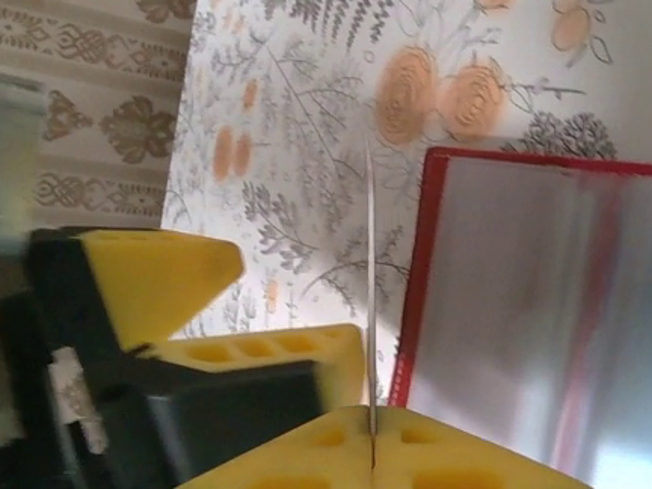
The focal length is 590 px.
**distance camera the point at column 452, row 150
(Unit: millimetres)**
200mm

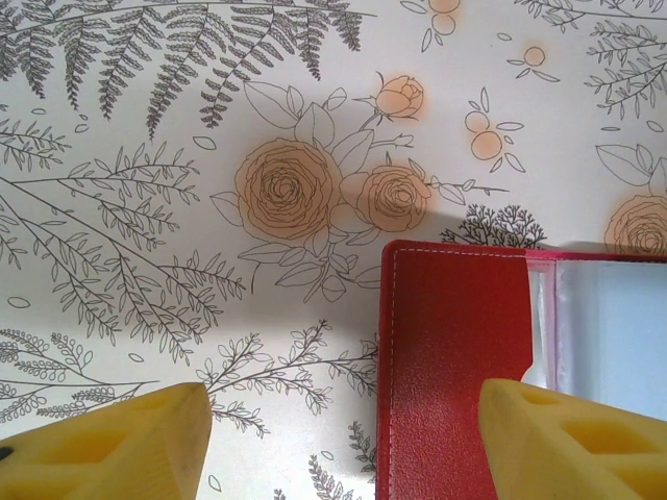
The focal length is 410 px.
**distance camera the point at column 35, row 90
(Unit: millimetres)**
152mm

